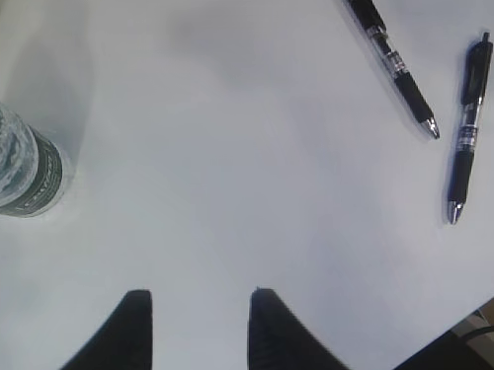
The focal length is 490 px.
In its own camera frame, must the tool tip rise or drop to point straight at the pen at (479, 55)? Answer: up
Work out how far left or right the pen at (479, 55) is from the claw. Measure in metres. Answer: right: 0.211 meters
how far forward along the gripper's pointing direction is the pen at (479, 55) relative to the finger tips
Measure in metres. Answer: 0.280 meters
